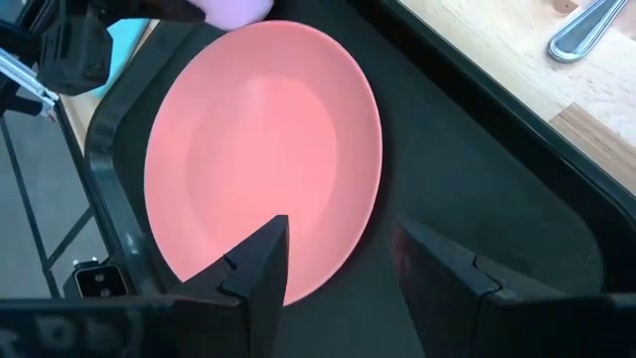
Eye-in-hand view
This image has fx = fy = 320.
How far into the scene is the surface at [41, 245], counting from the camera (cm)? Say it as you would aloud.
two hundred nine centimetres
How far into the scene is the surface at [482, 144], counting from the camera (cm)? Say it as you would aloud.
twenty-one centimetres
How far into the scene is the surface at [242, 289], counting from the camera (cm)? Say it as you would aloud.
six centimetres
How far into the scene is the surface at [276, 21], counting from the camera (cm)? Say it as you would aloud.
twenty-eight centimetres
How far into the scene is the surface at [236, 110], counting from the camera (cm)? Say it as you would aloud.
thirty-one centimetres
